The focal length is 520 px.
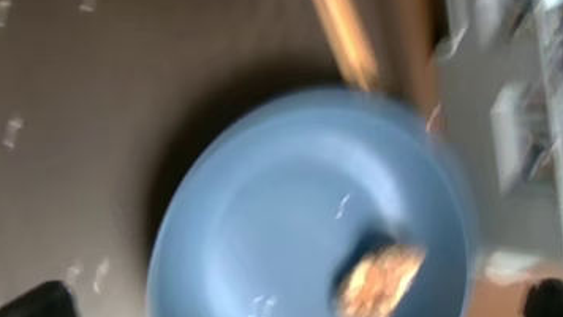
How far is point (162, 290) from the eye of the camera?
0.936 ft

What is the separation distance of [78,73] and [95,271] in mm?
109

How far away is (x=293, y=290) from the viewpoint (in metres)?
0.334

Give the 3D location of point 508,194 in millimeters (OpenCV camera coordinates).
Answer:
(146, 23, 326)

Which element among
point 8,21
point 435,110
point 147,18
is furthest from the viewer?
point 435,110

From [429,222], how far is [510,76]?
10.8 cm

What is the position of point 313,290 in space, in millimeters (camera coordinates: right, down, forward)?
(21, 85, 339)

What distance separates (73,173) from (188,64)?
0.088 m

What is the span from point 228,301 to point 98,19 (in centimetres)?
18.0

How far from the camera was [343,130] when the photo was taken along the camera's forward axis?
32.2 centimetres

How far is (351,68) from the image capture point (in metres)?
0.339

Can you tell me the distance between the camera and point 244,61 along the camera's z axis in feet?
1.030

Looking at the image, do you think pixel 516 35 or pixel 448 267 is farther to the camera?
pixel 448 267

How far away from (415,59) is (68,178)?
0.237 meters

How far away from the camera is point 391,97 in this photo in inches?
13.89

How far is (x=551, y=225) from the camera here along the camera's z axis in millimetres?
301

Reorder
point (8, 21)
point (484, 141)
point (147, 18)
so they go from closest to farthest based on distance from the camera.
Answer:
point (8, 21)
point (147, 18)
point (484, 141)

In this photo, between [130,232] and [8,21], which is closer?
[8,21]

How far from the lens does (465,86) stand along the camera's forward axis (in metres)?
0.338

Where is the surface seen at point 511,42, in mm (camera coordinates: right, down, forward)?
(138, -70, 297)

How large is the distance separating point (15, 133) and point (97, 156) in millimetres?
42

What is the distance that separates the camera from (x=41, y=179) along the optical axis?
0.278m
